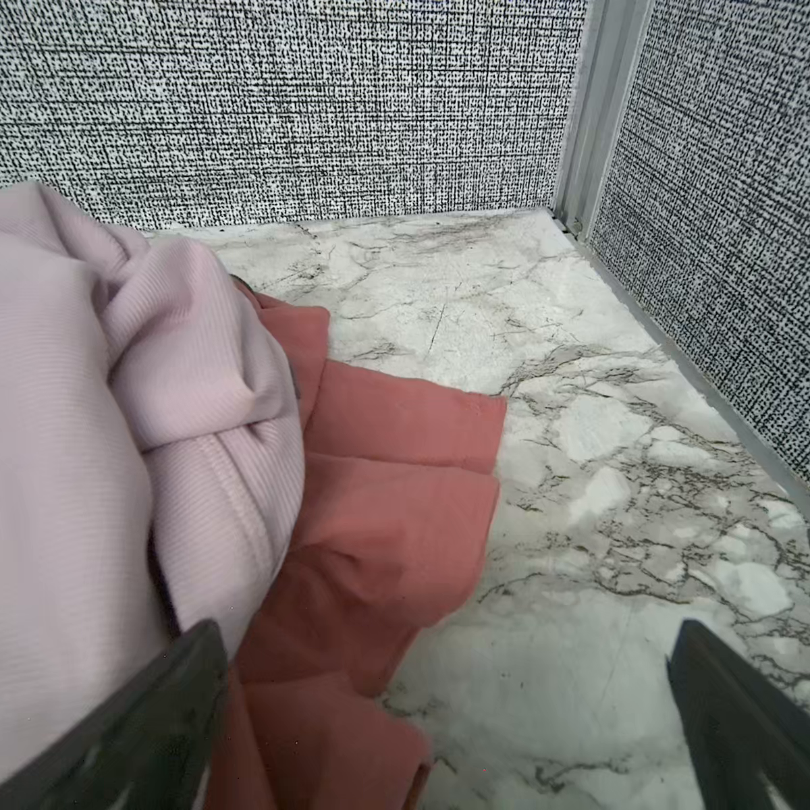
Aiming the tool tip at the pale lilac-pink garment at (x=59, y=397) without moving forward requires 10.3 cm to the left and 3.1 cm up.
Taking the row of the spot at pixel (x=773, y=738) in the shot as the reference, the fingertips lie above it.
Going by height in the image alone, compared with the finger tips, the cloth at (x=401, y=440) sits higher.
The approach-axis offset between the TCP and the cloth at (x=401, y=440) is 13.1 cm.
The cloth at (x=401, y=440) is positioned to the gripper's left.
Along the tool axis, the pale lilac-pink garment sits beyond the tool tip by 4.6 cm.
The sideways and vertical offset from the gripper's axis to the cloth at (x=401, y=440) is 2.4 cm to the left and 3.6 cm down.
